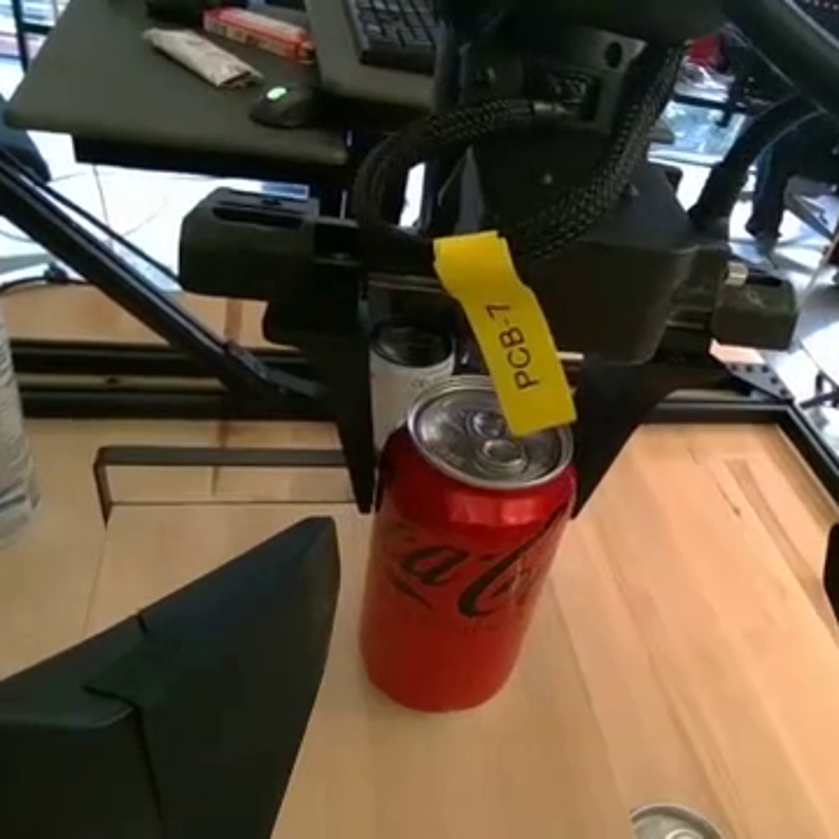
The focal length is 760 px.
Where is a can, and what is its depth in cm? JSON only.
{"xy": [453, 586], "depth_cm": 24.5}
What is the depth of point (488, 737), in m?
0.29
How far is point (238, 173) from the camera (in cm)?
88.2
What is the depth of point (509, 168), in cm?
18.0
